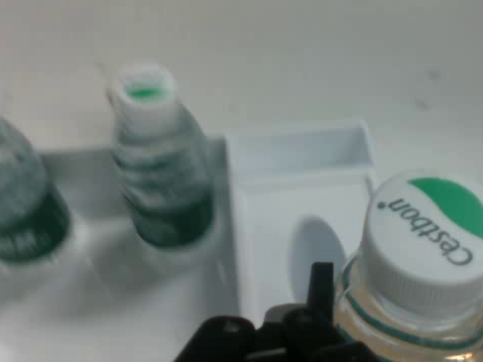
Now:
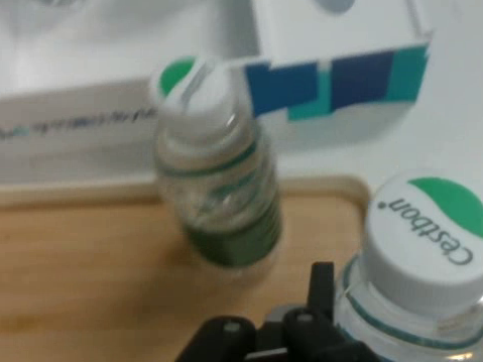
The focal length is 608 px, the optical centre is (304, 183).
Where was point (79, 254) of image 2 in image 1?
out of view
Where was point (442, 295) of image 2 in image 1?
moved
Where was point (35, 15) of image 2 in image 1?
[10, 290]
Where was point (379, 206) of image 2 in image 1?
moved
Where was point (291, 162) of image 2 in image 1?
out of view
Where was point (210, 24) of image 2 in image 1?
[197, 307]
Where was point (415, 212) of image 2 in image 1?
moved
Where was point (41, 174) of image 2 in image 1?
out of view
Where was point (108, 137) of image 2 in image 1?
out of view
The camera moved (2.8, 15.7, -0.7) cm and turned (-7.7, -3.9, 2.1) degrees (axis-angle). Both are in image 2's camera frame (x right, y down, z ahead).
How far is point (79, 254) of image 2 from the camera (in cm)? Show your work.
In image 1: out of view, so can't triangulate
Depth by eye ≈ 40.3 cm
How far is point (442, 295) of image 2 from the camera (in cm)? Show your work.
In image 1: it moved, so can't triangulate
Depth by eye ≈ 13.9 cm
